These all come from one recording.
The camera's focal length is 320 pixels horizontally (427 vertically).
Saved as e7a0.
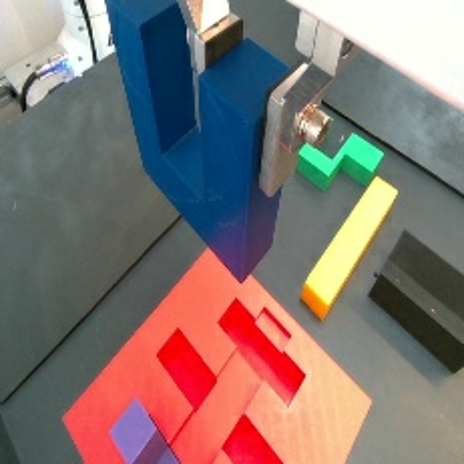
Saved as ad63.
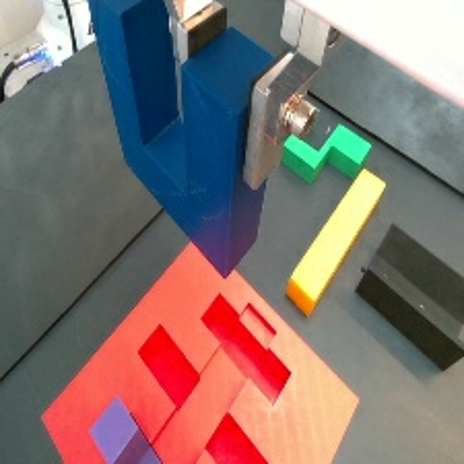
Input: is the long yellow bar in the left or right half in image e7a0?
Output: Right
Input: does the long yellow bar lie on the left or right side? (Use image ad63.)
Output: Right
